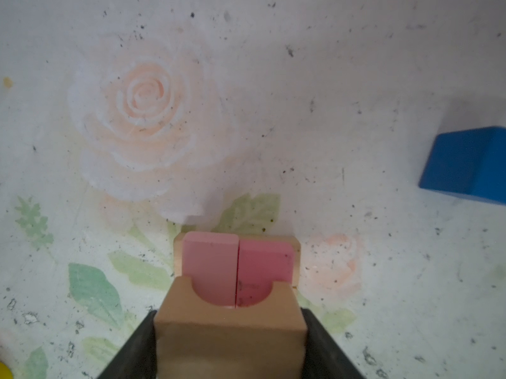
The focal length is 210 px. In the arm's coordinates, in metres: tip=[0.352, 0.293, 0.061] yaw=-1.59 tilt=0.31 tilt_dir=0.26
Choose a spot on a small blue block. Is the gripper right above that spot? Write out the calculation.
Small blue block: at (477, 165)
Spot straight below the gripper: (227, 322)
Offset right in the image ≈ 0.115 m
Offset up in the image ≈ 0.064 m
Image right, in the arm's axes = (cos(yaw), sin(yaw)) = (cos(-1.59), sin(-1.59)) = (-0.019, -1.000)
Image up, in the arm's axes = (-sin(yaw), cos(yaw)) = (1.000, -0.019)
Move = offset right * image right + offset up * image up = 0.115 * (-0.019, -1.000) + 0.064 * (1.000, -0.019) = (0.062, -0.116) m
Goal = tip + move = (0.352, 0.293) + (0.062, -0.116) = (0.414, 0.177) m
Length of the move = sqrt(0.062^2 + (-0.116)^2) = 0.132 m
Lined up (within 0.02 m)? 0.132 >= 0.02, so no
